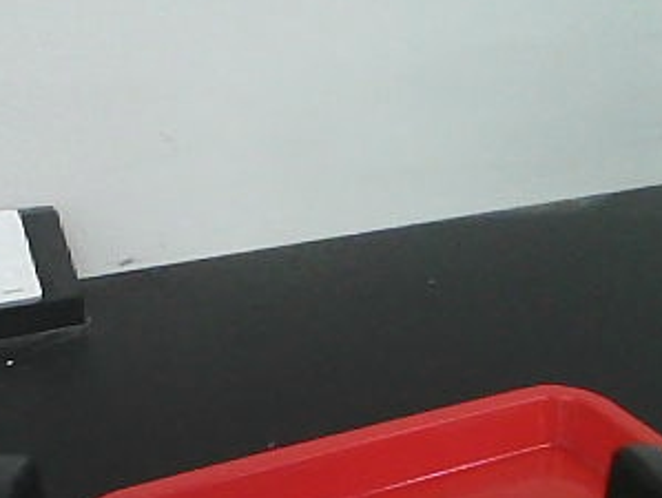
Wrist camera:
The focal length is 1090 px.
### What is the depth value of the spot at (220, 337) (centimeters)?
81.6

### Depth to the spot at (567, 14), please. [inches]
40.9

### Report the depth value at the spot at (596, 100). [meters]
1.091

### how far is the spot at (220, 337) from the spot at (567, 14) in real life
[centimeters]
47.6

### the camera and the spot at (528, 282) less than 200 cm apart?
Yes

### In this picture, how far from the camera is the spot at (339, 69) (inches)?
37.6

